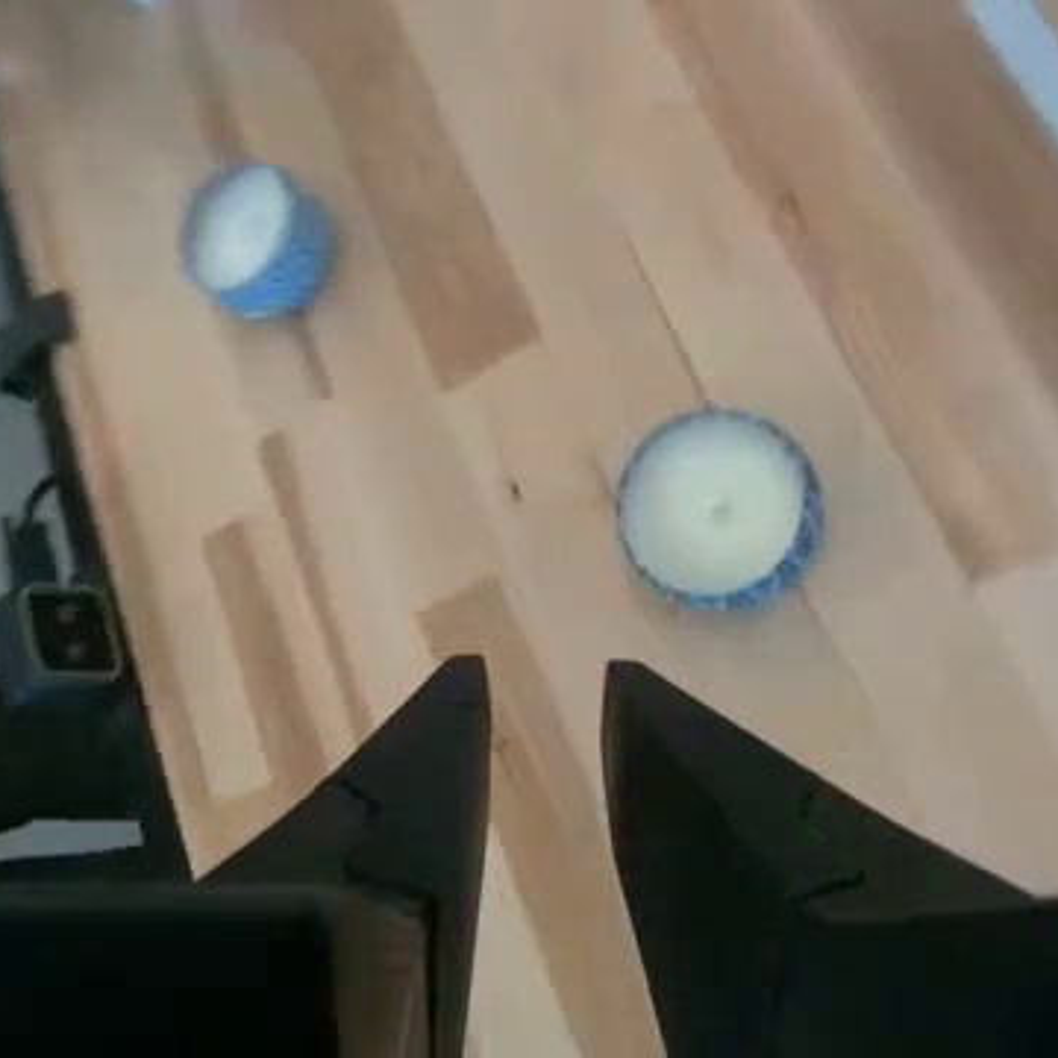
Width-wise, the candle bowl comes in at 6.0 centimeters.
